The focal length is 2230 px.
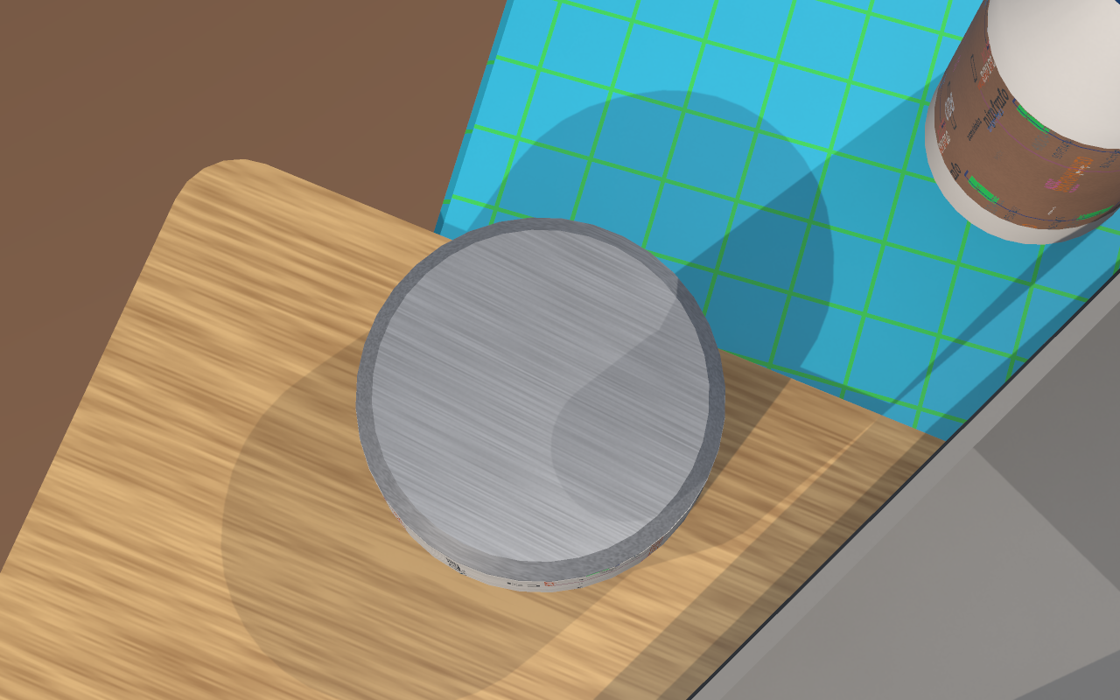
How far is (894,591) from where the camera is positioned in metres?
0.532

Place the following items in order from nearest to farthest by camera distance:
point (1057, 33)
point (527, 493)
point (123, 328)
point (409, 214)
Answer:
point (1057, 33), point (527, 493), point (123, 328), point (409, 214)

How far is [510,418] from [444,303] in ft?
0.101

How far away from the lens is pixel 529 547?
0.502 metres

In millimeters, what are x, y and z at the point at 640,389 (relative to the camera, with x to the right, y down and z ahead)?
(18, 9, 509)

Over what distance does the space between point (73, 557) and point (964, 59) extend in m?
0.240

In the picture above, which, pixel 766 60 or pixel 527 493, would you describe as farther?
pixel 766 60

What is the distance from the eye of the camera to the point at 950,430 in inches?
21.50

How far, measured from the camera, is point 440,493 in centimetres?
50.4

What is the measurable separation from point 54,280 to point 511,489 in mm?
917

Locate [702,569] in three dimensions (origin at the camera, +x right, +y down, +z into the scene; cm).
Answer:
(3.4, 5.3, 53.6)

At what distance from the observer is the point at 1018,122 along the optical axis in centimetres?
48.4

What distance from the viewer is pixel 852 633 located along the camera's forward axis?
0.530 meters

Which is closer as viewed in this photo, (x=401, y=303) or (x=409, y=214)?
(x=401, y=303)

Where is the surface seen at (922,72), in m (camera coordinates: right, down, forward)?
(0.092, -0.070, 0.564)

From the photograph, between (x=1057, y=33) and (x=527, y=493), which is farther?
(x=527, y=493)

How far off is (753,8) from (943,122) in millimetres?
63

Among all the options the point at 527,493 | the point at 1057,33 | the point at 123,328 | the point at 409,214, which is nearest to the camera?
the point at 1057,33

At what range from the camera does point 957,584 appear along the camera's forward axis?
533 mm

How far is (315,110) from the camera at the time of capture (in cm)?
139.0

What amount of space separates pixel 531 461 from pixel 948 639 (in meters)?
0.110

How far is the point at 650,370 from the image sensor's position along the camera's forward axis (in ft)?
1.674

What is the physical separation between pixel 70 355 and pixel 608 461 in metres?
0.907
